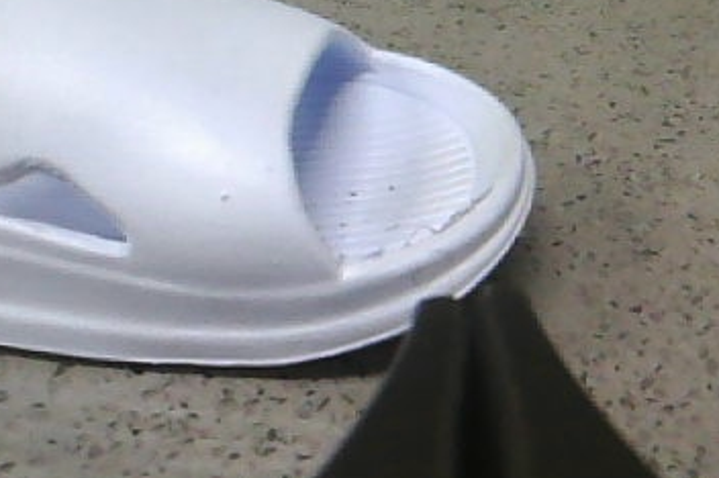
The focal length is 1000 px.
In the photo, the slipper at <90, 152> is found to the left of the gripper.
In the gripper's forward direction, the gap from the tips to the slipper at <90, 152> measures 0.063 m.
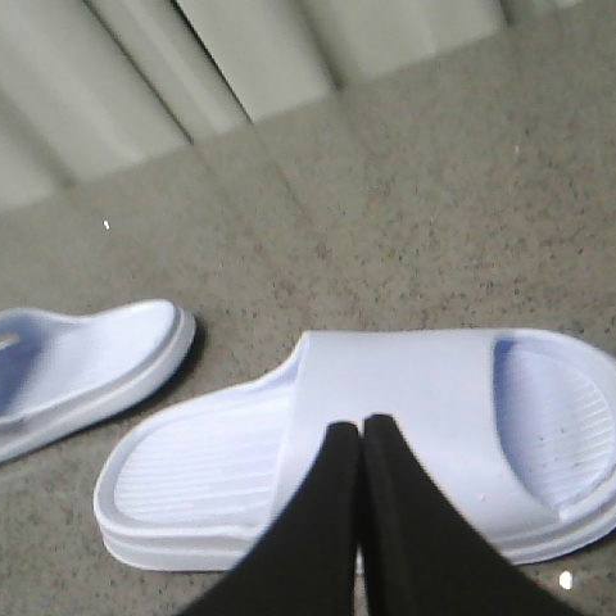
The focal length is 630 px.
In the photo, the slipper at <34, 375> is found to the left of the gripper.
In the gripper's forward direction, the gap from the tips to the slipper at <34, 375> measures 0.262 m.
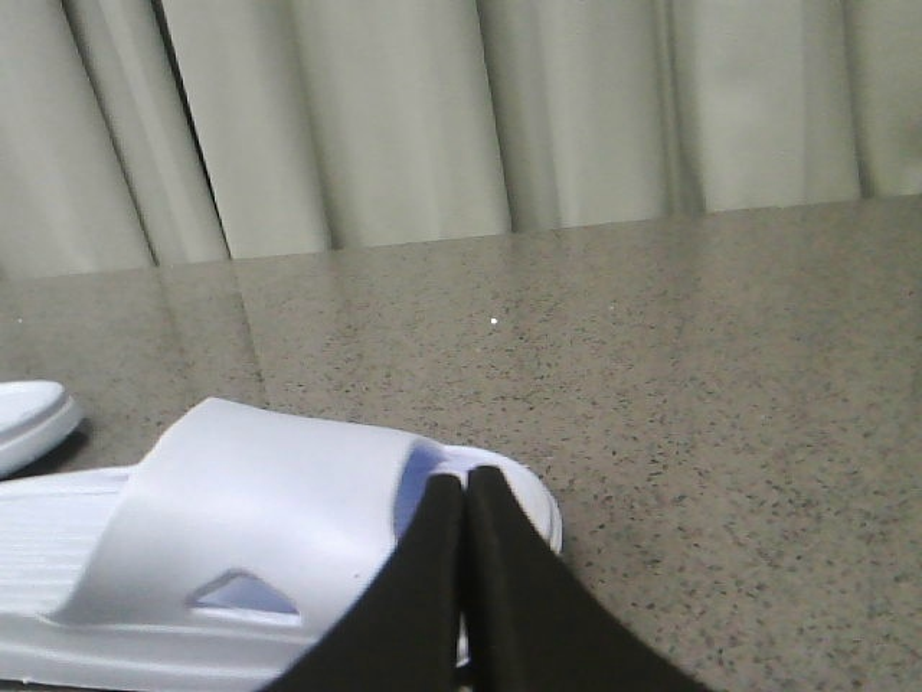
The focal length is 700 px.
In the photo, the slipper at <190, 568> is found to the left of the gripper.
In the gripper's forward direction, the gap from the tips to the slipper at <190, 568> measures 0.061 m.
